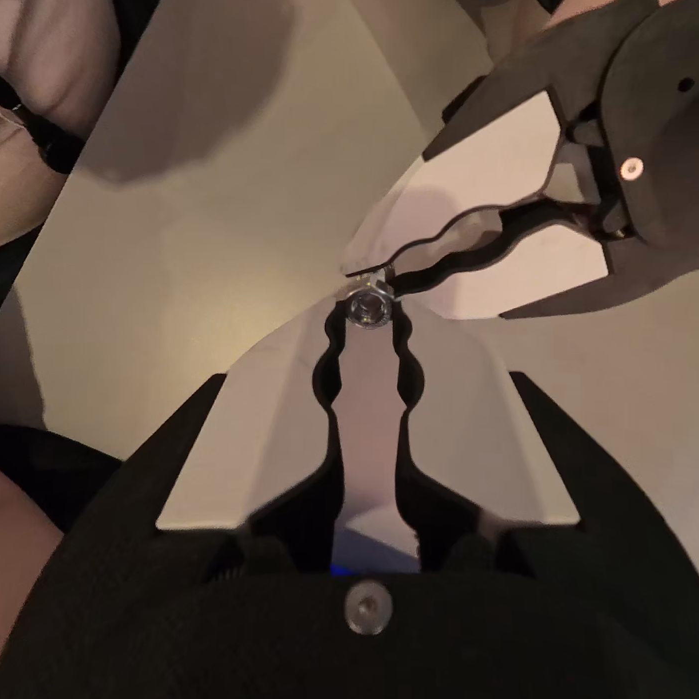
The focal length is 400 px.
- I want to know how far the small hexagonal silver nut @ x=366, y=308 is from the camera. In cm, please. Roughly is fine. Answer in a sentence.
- Along the camera's viewing axis, the small hexagonal silver nut @ x=366, y=308 is 14 cm out.
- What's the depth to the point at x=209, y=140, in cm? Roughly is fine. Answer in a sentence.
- The camera sees the point at x=209, y=140 at a depth of 26 cm.
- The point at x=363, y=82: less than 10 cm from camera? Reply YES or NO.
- NO
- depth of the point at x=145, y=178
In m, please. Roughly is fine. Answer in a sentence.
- In camera coordinates, the point at x=145, y=178 has a depth of 0.26 m.
